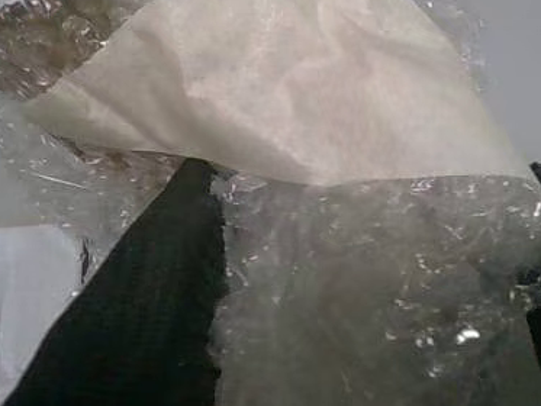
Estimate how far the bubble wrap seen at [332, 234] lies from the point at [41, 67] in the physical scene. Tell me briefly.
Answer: Looks like 6.1 centimetres.
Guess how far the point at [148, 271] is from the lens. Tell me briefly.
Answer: Somewhere near 7.1 centimetres.
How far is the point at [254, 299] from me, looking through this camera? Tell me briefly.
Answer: Depth: 7.8 centimetres.
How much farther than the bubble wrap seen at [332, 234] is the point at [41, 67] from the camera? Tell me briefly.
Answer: Looks like 2.7 centimetres.
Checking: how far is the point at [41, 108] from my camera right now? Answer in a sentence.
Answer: The point at [41, 108] sits about 10.3 centimetres away.
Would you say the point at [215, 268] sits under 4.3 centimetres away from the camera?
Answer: No.
